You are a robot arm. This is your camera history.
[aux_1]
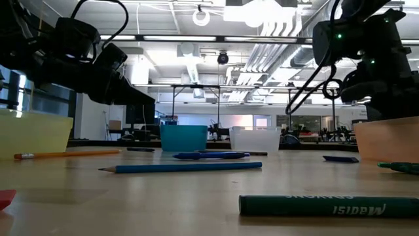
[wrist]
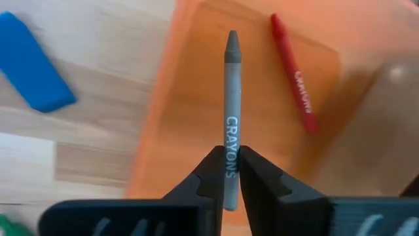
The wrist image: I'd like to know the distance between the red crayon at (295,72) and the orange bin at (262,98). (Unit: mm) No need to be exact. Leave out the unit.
27
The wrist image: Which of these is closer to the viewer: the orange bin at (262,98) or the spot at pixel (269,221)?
spot at pixel (269,221)
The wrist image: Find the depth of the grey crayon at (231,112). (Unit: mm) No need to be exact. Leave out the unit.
94
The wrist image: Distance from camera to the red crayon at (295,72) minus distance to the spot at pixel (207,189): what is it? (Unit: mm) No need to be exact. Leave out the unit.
74
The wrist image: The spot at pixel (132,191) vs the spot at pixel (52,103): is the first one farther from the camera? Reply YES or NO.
YES
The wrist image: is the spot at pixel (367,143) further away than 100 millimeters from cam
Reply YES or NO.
YES
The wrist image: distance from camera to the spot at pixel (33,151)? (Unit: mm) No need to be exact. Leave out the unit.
134
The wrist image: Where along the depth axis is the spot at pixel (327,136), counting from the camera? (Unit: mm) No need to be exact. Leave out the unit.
167
